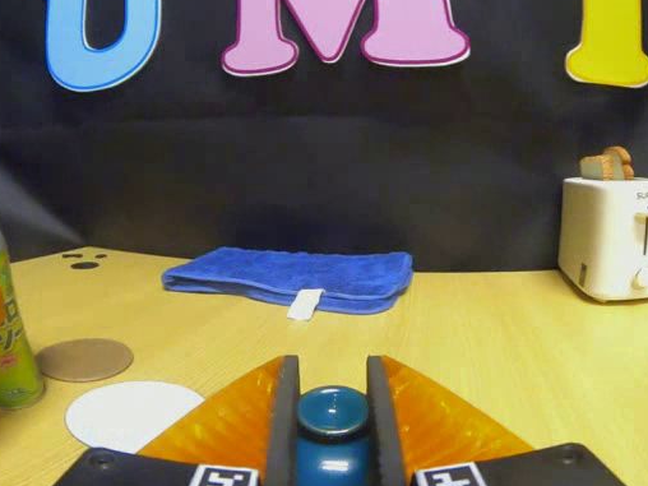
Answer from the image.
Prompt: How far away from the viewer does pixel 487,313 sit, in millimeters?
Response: 457

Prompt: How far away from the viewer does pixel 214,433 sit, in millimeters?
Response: 97

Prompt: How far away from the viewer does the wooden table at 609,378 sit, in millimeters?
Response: 261

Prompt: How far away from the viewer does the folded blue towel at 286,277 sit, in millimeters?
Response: 587

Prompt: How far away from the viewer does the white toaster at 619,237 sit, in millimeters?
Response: 372

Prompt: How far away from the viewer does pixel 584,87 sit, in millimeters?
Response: 460

